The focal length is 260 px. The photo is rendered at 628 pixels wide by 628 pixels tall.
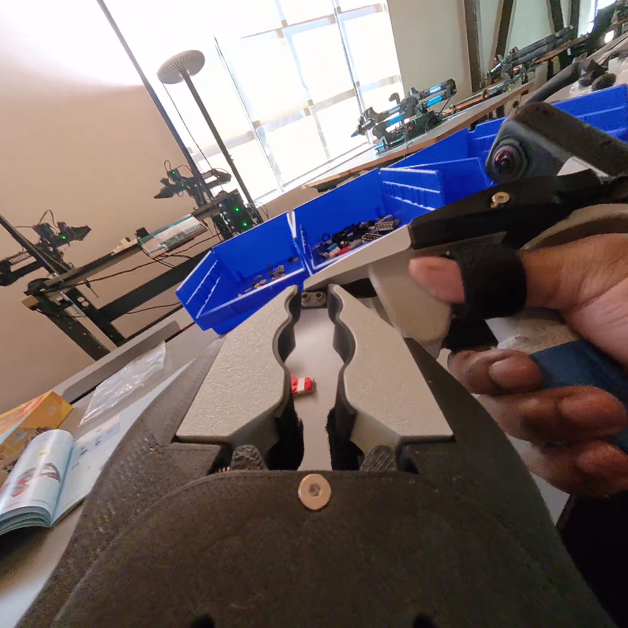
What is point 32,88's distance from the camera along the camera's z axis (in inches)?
69.79

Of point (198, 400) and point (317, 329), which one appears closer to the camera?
point (198, 400)

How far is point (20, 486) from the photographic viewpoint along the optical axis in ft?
0.864

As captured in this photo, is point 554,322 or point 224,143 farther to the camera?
point 224,143

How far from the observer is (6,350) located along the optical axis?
1.992m

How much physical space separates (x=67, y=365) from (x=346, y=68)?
4.234 metres

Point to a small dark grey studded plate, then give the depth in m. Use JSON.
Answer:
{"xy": [313, 298], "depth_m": 0.156}

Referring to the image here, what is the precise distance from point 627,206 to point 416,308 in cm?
8.9

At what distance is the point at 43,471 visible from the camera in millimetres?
284

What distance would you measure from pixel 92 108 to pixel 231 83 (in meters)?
1.222

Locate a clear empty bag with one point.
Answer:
(125, 377)

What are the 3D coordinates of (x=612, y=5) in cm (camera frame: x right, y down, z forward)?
(382.1, -395.9, 337.6)

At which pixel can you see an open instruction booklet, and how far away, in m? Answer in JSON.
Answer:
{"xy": [37, 476], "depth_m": 0.277}

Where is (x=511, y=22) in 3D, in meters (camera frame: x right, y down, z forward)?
(3.085, -4.560, 4.125)

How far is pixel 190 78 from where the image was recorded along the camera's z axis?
6.958 feet

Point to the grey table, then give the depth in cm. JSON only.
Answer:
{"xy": [307, 343], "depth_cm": 33.7}

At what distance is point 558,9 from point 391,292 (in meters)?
7.437

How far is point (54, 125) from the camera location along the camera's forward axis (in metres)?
1.862

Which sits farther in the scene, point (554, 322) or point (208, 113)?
point (208, 113)

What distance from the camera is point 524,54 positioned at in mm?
2738

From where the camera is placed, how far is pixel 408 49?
344.8 centimetres
